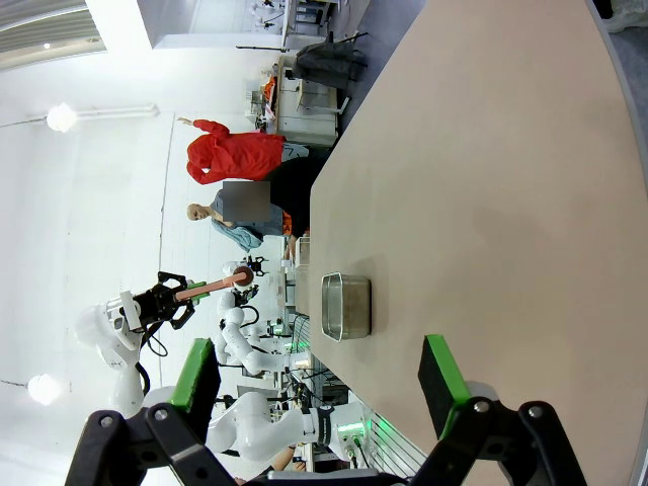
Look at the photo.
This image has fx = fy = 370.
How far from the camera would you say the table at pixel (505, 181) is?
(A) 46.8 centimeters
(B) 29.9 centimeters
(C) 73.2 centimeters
B
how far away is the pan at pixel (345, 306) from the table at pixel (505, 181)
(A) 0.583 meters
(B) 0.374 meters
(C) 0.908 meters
B
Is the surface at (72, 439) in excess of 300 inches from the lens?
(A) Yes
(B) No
B
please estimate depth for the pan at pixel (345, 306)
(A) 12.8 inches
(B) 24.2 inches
B
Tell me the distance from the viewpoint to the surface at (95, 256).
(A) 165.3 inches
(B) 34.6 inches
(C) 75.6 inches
A
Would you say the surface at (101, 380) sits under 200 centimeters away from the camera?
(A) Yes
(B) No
B
